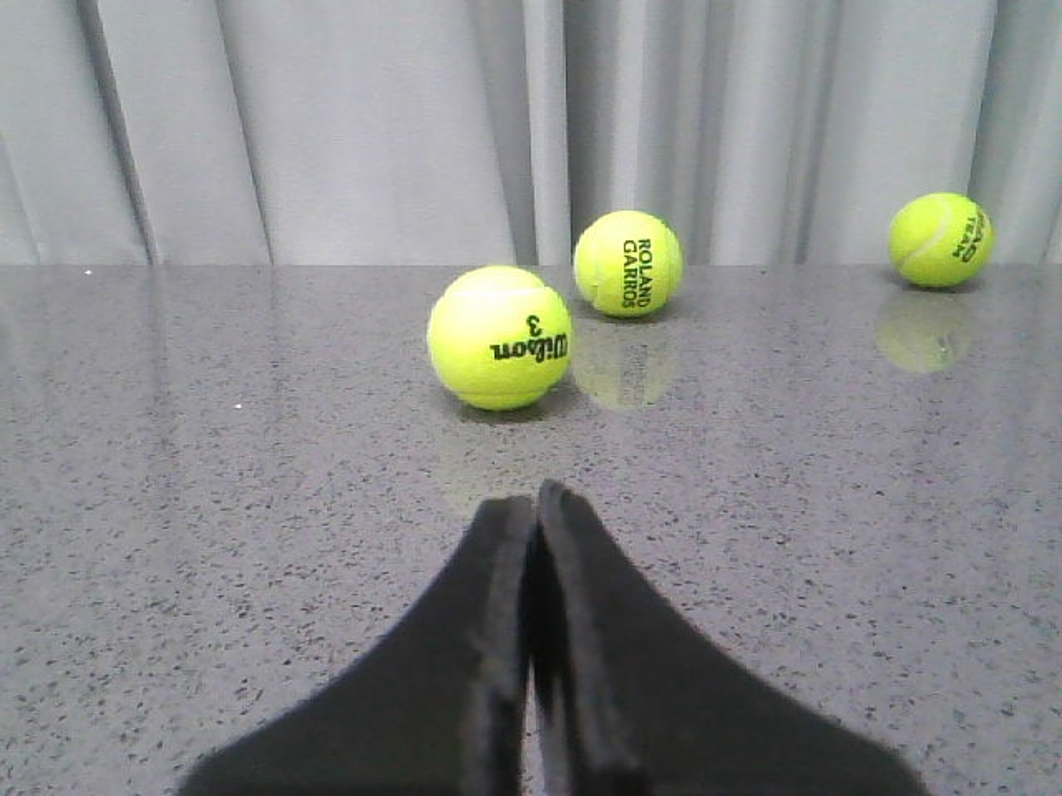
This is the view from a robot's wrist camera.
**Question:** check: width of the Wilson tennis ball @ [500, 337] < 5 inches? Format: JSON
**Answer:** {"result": true}

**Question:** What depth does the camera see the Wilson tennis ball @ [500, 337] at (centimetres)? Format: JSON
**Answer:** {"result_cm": 35.5}

